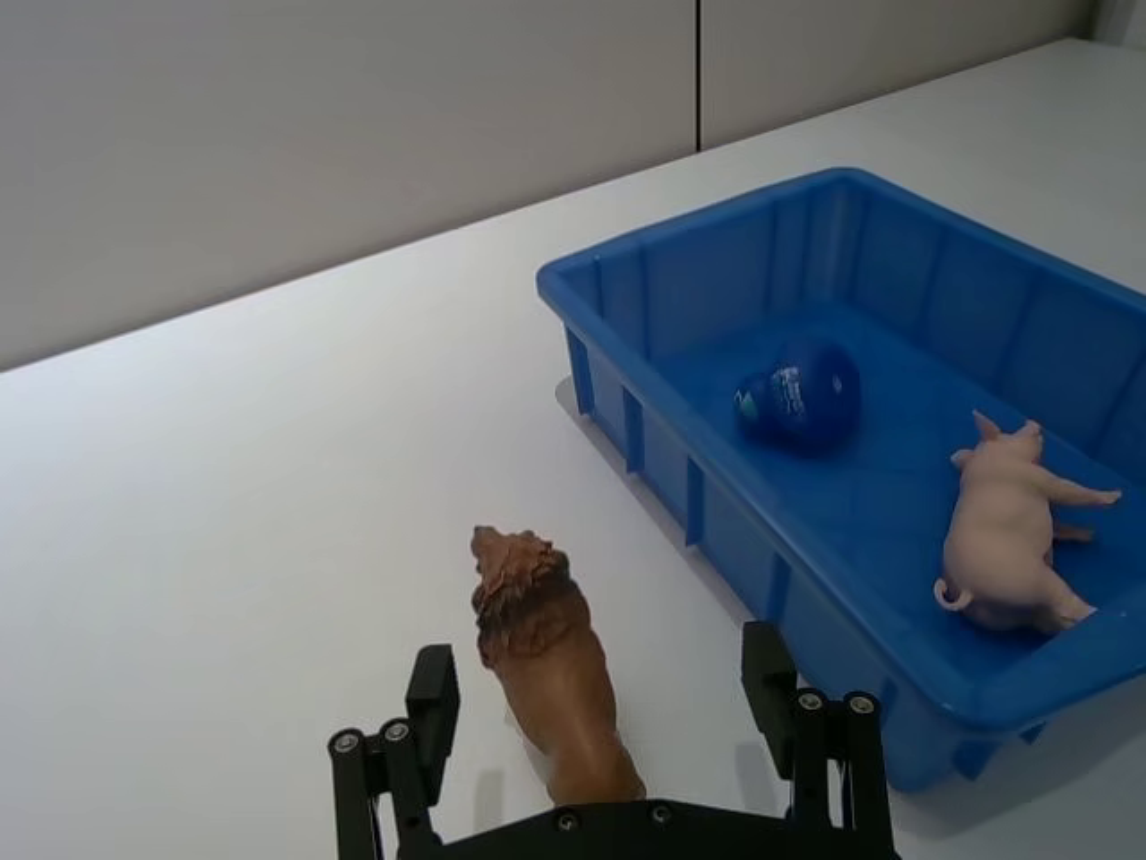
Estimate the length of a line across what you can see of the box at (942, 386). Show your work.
Actual size ~ 18.0 cm
Edge pixels: (720, 574), (1082, 269)
Apparent size = sqrt((1082 - 720)**2 + (574 - 269)**2) = 473 px
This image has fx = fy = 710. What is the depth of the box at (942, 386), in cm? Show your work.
Depth = focal length * actual size / apparent size = 710 * 18.0 / 473 = 27.0 cm
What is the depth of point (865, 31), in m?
0.585
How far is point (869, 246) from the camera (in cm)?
34.8
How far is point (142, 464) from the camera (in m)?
0.341
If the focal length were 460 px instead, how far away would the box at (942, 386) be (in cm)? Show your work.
Depth = focal length * actual size / apparent size = 460 * 18.0 / 473 = 17.5 cm
